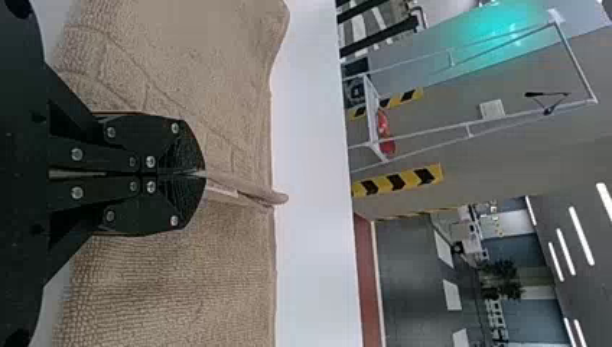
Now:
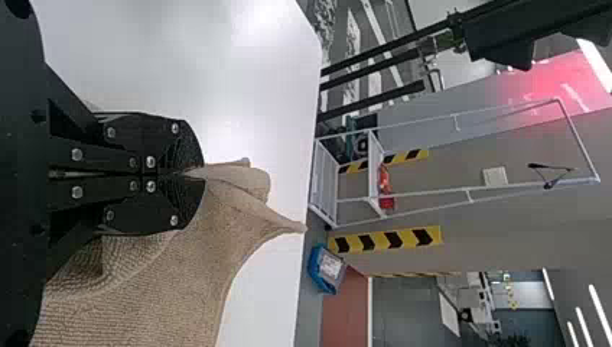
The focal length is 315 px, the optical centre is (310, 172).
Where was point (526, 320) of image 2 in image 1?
[511, 246]
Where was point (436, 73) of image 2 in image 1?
[418, 10]
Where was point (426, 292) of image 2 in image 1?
[422, 231]
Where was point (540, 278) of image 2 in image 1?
[523, 206]
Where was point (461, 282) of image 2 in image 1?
[453, 218]
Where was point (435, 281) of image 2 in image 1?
[429, 219]
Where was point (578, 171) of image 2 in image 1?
[575, 94]
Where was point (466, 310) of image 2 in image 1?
[458, 242]
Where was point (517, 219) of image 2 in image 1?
[516, 148]
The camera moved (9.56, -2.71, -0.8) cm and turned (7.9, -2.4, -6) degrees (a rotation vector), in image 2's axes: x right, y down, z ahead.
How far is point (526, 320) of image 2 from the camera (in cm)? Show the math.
In image 1: (511, 246)
Lens distortion: small
Without the rotation = (511, 246) rotated by (-7.9, 2.4, 6) degrees = (529, 320)
Parallax in x = 529 - 526 = 3 px, too small to triangulate
Estimated depth: about 1017.0 cm
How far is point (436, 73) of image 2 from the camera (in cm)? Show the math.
In image 1: (418, 10)
Lens distortion: small
Without the rotation = (418, 10) rotated by (-7.9, 2.4, 6) degrees = (440, 72)
Parallax in x = 440 - 436 = 4 px, too small to triangulate
Estimated depth: about 795.1 cm
